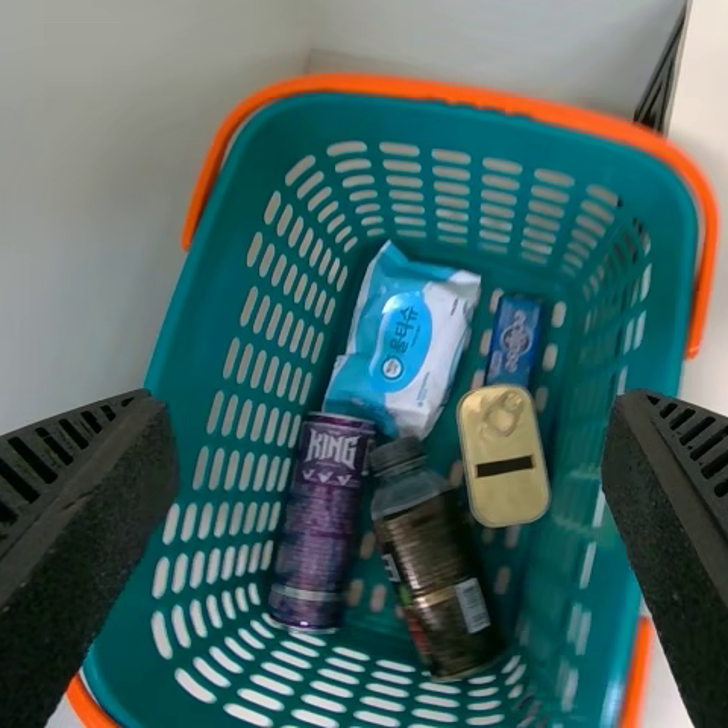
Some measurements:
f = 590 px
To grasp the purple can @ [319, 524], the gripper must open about 5.5 cm.
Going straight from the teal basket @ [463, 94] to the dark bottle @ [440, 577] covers 30.4 cm.
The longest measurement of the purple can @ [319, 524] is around 14.9 cm.
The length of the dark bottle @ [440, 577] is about 16.2 cm.
